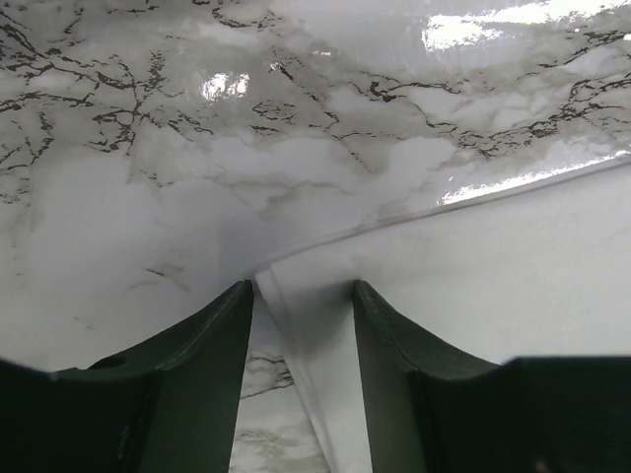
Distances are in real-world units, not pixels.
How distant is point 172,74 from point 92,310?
0.097m

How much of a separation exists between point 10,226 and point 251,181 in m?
0.090

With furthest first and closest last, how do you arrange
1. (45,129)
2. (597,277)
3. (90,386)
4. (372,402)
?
(597,277), (45,129), (372,402), (90,386)

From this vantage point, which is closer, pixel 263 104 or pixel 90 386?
pixel 90 386

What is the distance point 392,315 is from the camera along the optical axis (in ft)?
0.344

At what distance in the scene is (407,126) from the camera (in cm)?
13.4

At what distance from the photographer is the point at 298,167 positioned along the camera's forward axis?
0.450 feet

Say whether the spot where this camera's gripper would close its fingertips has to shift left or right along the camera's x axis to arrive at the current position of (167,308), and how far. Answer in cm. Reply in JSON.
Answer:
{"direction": "left", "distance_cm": 5.4}

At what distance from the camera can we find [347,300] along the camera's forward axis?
15.7cm

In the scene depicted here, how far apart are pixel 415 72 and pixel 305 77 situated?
0.121 ft

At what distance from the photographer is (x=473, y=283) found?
0.515 ft

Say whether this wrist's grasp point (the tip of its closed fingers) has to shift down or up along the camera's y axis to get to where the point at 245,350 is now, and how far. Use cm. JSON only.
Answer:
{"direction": "down", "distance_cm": 1.9}

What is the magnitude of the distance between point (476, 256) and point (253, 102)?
10.2cm

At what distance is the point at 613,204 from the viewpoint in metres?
0.148

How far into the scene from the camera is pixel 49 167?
0.132 m

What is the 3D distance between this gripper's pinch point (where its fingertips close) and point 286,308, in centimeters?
1.3

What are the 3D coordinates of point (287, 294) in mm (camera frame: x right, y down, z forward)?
(-12, 21, 155)

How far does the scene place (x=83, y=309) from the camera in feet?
0.500

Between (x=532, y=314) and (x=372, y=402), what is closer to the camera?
(x=372, y=402)

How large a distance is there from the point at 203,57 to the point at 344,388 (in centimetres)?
14.3

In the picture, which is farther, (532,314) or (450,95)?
(532,314)

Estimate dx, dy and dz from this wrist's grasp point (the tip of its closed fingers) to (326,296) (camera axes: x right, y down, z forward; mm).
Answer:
(10, 3, 6)

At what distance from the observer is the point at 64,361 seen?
0.526 feet

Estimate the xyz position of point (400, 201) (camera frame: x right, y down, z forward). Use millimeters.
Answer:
(31, -15, 143)

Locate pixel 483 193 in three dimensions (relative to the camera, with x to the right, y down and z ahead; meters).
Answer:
(0.062, -0.018, 0.144)

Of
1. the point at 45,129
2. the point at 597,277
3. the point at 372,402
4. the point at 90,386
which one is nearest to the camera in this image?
the point at 90,386

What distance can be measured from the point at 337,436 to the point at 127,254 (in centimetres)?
12.5
